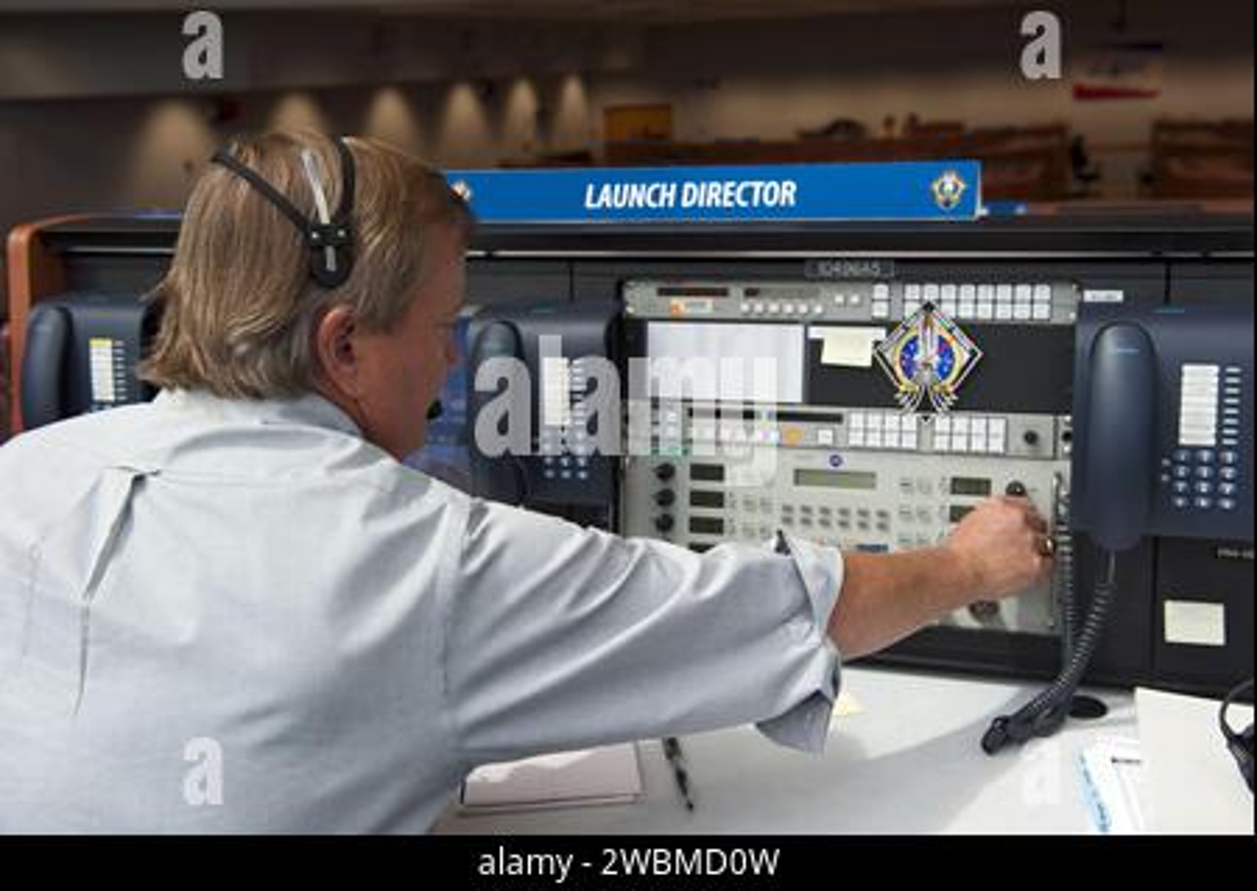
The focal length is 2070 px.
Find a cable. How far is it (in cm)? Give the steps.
Location: (1065, 680)
Edges: (995, 752), (1115, 554)
Size in pixels = √((1115 − 995)² + (752 − 554)²) = 232 px
Real size ≈ 20.5 cm
Depth = focal length × real size ÷ size in pixels = 2070 × 20.5 ÷ 232 = 182.9 cm
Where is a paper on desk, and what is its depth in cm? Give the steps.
Location: (557, 780)
Edges: (465, 791), (638, 772)
Size in pixels = √((638 − 465)² + (791 − 772)²) = 174 px
Real size ≈ 14.7 cm
Depth = focal length × real size ÷ size in pixels = 2070 × 14.7 ÷ 174 = 174.9 cm
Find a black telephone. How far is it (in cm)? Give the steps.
Location: (546, 409)
Edges: (537, 305), (557, 515)
Size in pixels = √((557 − 537)² + (515 − 305)²) = 211 px
Real size ≈ 20.6 cm
Depth = focal length × real size ÷ size in pixels = 2070 × 20.6 ÷ 211 = 202.1 cm
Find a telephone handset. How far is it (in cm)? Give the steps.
Location: (1115, 437)
Edges: (1110, 548), (1124, 322)
Size in pixels = √((1124 − 1110)² + (548 − 322)²) = 226 px
Real size ≈ 19.7 cm
Depth = focal length × real size ÷ size in pixels = 2070 × 19.7 ÷ 226 = 180.4 cm
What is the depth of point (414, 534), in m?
1.459
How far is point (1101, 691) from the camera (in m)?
1.942
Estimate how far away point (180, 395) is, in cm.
158.7
